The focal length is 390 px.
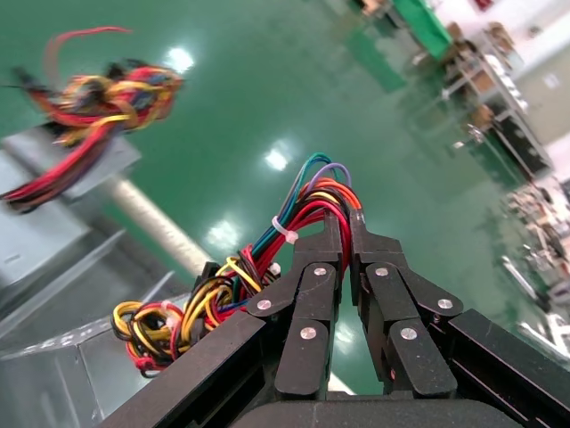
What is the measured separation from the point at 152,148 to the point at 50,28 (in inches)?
23.88

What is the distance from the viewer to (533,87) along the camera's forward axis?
18.131ft

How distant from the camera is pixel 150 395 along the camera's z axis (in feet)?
0.253

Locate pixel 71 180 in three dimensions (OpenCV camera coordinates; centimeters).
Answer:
(-16.4, -2.6, 31.4)

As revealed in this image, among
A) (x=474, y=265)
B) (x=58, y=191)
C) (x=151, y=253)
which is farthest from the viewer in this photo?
(x=474, y=265)

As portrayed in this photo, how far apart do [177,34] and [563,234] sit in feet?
17.417

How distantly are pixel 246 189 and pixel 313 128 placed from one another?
0.978m

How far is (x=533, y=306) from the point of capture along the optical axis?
3.998 meters

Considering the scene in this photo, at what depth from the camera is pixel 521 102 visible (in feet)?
18.405

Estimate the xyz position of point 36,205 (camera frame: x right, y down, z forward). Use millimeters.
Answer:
(-179, -6, 296)

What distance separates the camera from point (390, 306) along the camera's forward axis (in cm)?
9.6

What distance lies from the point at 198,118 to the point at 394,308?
2046 mm

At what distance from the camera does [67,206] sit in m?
0.316

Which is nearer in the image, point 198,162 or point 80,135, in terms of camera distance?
point 80,135

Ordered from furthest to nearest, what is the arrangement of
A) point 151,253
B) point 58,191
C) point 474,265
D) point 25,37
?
point 474,265, point 25,37, point 151,253, point 58,191

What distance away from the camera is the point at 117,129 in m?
0.334

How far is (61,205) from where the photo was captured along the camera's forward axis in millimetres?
312

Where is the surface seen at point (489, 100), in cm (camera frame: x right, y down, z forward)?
(321.2, -178.7, 584.0)

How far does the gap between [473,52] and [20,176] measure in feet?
21.450

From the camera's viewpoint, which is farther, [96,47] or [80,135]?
[96,47]

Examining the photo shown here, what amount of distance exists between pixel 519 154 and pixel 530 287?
2.786m

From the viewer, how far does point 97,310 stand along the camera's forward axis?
423mm

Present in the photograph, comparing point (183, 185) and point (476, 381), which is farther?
point (183, 185)
